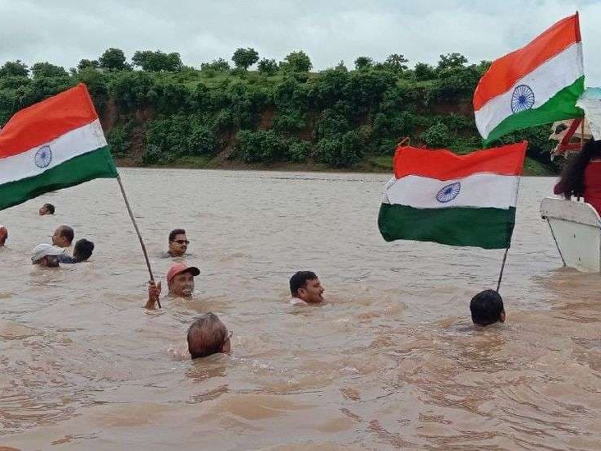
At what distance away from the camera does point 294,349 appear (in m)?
5.95

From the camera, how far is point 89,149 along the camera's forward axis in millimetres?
6851

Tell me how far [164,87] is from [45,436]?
59726 mm

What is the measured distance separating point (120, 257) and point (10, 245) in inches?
101

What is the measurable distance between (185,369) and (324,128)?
1990 inches

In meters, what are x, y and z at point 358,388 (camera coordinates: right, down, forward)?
(0.36, 1.02, 4.75)

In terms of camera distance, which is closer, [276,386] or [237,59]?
[276,386]

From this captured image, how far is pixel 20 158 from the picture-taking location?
6.93 meters

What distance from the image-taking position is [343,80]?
55467 millimetres

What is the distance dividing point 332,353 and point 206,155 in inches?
2096

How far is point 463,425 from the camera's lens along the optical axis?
4.04 metres

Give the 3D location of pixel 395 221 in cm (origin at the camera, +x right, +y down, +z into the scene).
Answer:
(90, -4, 723)

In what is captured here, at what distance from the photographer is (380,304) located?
7855 millimetres

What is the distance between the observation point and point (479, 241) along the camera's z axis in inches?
273

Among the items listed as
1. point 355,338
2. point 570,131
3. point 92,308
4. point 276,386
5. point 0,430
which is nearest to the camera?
point 0,430

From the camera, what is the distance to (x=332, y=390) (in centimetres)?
469

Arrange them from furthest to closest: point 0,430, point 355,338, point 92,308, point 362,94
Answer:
point 362,94 → point 92,308 → point 355,338 → point 0,430

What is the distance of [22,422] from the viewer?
13.4 feet

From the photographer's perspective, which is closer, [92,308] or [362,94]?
[92,308]

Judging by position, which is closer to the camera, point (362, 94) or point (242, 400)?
point (242, 400)

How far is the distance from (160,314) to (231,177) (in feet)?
115

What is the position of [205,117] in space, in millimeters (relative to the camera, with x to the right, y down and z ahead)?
(-7588, -8671, 60412)

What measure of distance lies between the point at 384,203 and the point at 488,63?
5058cm
